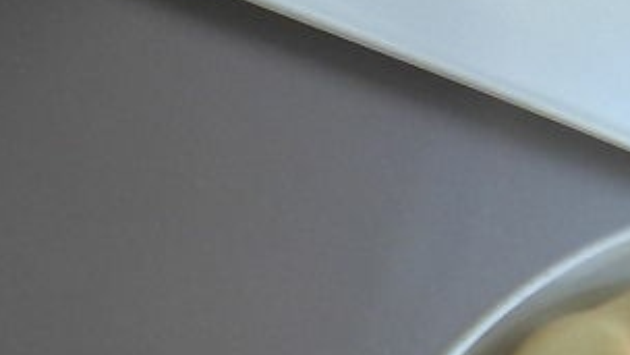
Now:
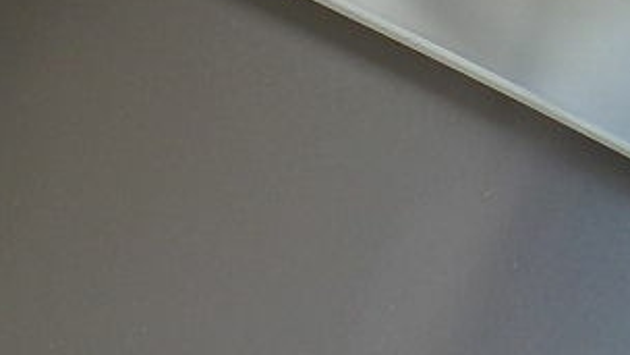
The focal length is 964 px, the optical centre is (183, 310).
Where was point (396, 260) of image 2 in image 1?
[394, 304]
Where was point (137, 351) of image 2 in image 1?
out of view
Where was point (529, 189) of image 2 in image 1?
[533, 204]
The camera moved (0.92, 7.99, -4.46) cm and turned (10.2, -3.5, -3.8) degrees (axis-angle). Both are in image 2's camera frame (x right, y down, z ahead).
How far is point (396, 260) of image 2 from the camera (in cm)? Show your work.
Same point in image 1: (394, 304)
Lens distortion: small
Without the rotation = (394, 304) rotated by (-10.2, 3.5, 3.8) degrees = (455, 495)
Parallax in y = 495 − 260 = 235 px
Pixels from centre = 495 − 310 = 185 px
Depth = (focal length × move down − pixels from centre × move ahead) ÷ parallax = (964 × 7.99 − 185 × (-4.46)) ÷ 235 = (7702.36 − (-825.1)) ÷ 235 = 8527.46 ÷ 235 = 36.3 cm
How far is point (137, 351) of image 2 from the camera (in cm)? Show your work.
Same point in image 1: out of view, so can't triangulate
Depth by eye ≈ 33.1 cm
